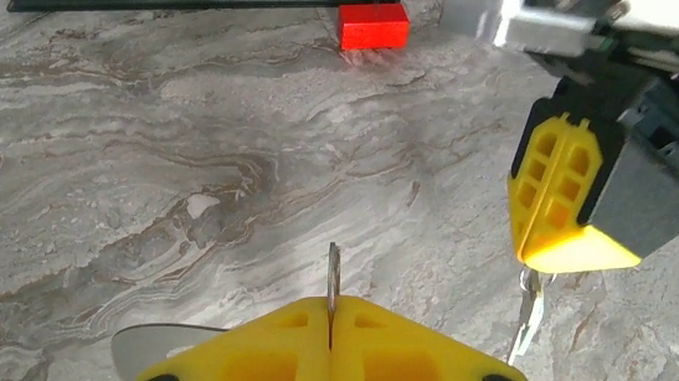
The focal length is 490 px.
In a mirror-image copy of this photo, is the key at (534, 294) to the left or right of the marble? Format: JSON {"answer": "left"}
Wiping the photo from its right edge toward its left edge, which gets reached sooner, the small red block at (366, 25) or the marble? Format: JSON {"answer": "the small red block"}
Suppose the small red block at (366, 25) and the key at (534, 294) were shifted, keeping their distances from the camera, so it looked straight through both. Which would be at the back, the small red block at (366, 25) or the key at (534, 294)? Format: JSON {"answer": "the small red block"}
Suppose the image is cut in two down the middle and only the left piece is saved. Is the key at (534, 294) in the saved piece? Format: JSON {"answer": "no"}
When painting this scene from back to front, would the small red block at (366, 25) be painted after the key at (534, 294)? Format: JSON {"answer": "no"}
